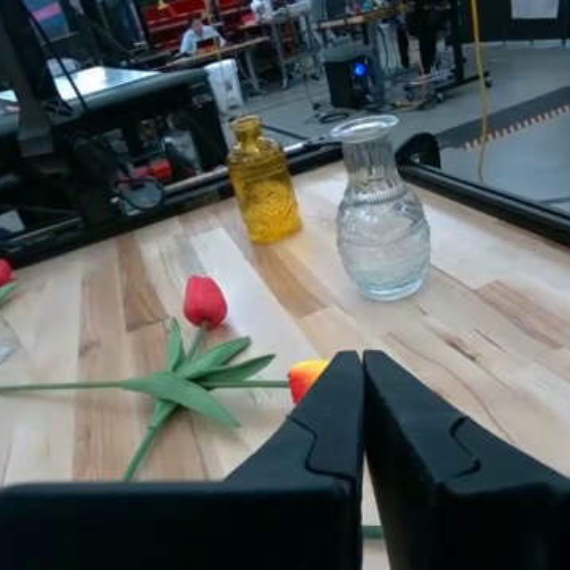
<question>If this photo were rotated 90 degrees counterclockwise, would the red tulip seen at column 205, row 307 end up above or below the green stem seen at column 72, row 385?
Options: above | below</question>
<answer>above</answer>
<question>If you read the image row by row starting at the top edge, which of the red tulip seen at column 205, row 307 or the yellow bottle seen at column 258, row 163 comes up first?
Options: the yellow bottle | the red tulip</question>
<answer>the yellow bottle</answer>
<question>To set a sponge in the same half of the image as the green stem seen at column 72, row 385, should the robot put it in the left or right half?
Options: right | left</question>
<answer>left</answer>
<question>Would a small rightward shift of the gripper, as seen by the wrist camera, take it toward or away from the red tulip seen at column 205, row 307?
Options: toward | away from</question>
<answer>away from</answer>
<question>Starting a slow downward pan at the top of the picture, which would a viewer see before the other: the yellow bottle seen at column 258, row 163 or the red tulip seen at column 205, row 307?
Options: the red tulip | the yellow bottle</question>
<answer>the yellow bottle</answer>
